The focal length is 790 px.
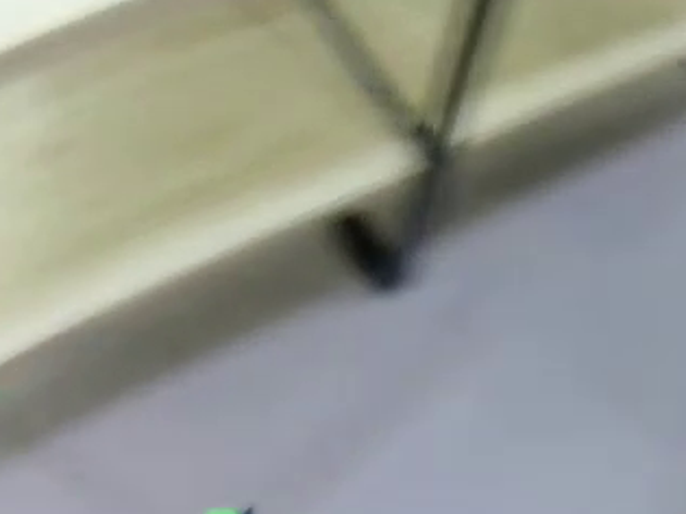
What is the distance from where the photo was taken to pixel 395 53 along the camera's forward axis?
1.563 feet

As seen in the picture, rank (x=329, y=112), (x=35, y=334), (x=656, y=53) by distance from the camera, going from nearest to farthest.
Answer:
(x=35, y=334) < (x=329, y=112) < (x=656, y=53)

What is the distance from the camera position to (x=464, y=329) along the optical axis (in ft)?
1.86

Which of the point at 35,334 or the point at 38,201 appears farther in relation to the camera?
the point at 38,201

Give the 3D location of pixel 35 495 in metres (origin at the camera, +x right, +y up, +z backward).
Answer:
(-0.210, -0.153, -0.487)

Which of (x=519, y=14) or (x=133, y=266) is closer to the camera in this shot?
(x=133, y=266)

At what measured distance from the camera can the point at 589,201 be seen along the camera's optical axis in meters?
0.63

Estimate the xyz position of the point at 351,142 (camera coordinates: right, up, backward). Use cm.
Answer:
(0.4, 6.4, -44.1)

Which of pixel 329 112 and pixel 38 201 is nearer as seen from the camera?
pixel 38 201

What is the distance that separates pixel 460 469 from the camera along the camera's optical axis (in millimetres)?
517

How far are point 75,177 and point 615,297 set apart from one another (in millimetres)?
404

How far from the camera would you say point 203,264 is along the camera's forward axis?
400 millimetres

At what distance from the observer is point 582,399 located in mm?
546

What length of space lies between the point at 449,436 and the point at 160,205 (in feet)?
0.83

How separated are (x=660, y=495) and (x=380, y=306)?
247mm

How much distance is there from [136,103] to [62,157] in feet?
0.18

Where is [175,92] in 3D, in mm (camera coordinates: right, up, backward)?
(-100, 96, -451)

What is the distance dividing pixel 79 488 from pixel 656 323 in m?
0.44

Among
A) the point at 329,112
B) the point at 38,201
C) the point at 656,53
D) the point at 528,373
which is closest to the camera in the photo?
the point at 38,201

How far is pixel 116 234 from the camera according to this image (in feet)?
1.32

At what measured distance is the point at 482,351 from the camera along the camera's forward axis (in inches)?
21.99

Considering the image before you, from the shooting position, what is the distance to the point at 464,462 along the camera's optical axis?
51.9 cm

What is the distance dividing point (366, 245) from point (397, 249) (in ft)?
0.23
